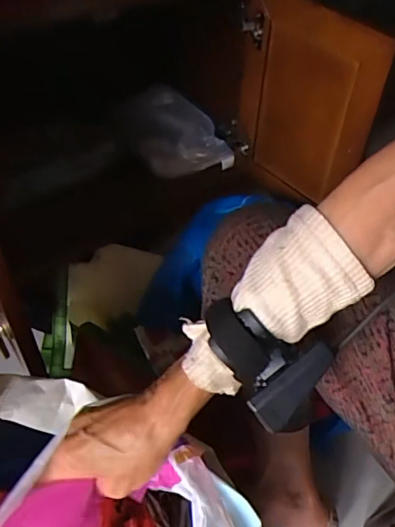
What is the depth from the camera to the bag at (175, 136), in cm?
103.5
